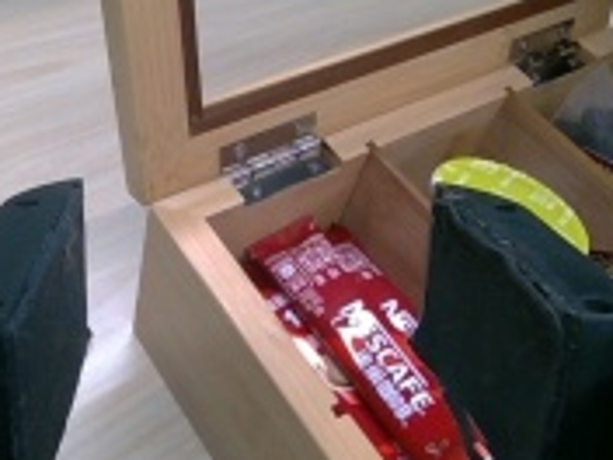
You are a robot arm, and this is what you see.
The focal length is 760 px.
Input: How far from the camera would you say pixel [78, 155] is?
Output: 32 cm.
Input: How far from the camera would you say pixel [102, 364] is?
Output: 27 cm.
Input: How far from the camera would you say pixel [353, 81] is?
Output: 26 cm.
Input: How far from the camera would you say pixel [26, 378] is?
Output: 7 cm.
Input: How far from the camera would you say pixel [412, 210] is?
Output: 25 cm.
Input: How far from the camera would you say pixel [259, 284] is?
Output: 25 cm.
